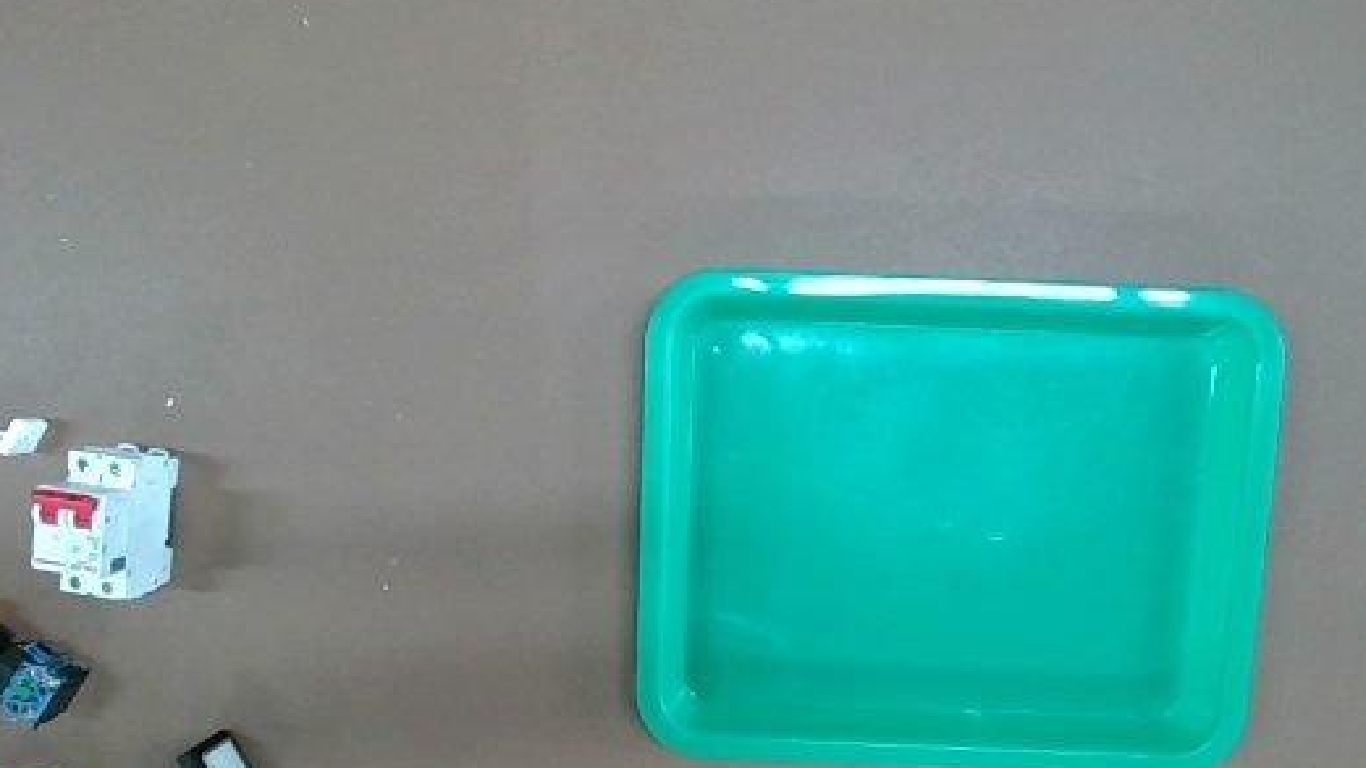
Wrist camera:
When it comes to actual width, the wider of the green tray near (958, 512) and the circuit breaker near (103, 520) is the green tray.
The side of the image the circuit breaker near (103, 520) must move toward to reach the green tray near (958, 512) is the right.
